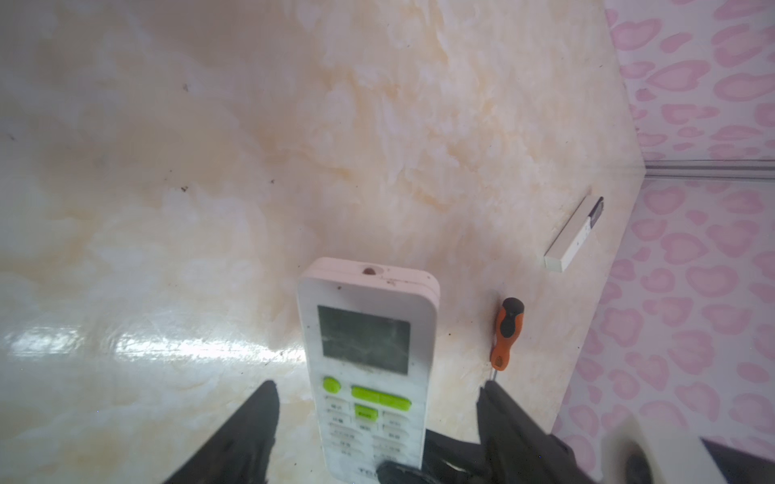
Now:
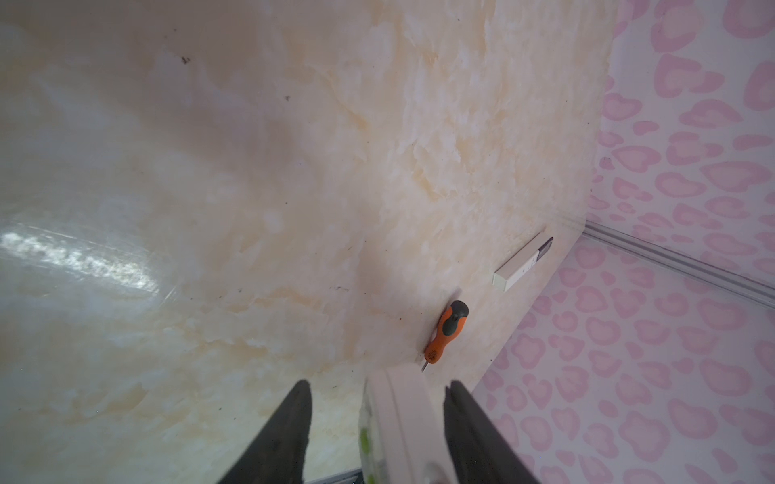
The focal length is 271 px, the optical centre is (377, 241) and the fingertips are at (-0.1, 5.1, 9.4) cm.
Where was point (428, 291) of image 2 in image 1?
[471, 298]
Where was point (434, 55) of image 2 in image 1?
[395, 86]
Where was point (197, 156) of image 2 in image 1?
[214, 256]
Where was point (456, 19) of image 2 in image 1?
[405, 46]
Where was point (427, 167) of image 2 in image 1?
[425, 184]
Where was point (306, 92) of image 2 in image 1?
[286, 169]
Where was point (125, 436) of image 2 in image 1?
out of view
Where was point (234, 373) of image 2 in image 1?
[298, 429]
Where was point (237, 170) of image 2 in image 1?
[248, 254]
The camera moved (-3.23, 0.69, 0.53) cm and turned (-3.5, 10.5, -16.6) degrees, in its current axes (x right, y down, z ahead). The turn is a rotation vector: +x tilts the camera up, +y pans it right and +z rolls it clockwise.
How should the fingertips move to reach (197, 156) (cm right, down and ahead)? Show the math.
Same point in image 1: (214, 256)
Lens distortion: small
With the camera's turn undone = (214, 256) rotated by (3.5, -10.5, 16.6) degrees = (142, 179)
Disparity in x = 142 - 197 = -55 px
Pixels from centre = 142 - 377 = -235 px
Depth = (focal length × move right - pixels from centre × move ahead) / disparity = (271 × (-3.23) - (-235) × 0.53) / (-55) = (-875.33 - (-124.55)) / (-55) = -750.78 / (-55) = 13.7 cm
Right of the camera ≈ -9.1 cm
Down from the camera ≈ -4.0 cm
From the fingertips = (right, down, depth) - fingertips = (-9.1, -4.0, 13.7) - (-0.1, 5.1, 9.4) = (-9.0, -9.1, 4.3) cm
Would closing now pinch that exact spot? no
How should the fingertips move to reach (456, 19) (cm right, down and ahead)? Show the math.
Same point in image 1: (405, 46)
Lens distortion: small, but non-square pixels can throw off triangulation
Estimated depth ≈ 20.0 cm
Right of the camera ≈ 5.8 cm
Down from the camera ≈ -15.4 cm
From the fingertips = (right, down, depth) - fingertips = (5.8, -15.4, 20.0) - (-0.1, 5.1, 9.4) = (5.9, -20.5, 10.6) cm
Would closing now pinch that exact spot? no
